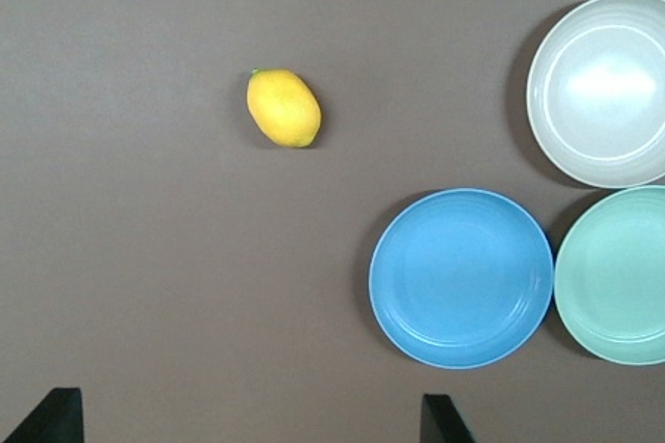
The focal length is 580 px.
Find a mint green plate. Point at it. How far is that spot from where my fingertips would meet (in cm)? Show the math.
Where the fingertips would meet: pixel (253, 422), depth ≈ 16.4 cm
Mint green plate: pixel (647, 261), depth ≈ 62.5 cm
Forward = object depth - fingertip depth = 62.5 - 16.4 = 46.1 cm
Right of the fingertips ≈ 40.4 cm
Down from the fingertips ≈ 0.0 cm
Total distance = √(forward² + right² + down²) = √(46.1² + 40.4² + 0.0²) = 61.3 cm
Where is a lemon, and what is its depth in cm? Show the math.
Pixel: (282, 102)
Opposite edges: (283, 70), (283, 145)
Span in pixels = 145 - 70 = 75 px
True span ≈ 7.3 cm
Depth = focal length · true span / span in pixels = 580 · 7.3 / 75 = 56.5 cm
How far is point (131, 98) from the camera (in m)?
0.614
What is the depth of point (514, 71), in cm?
60.6
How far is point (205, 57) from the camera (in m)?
0.608
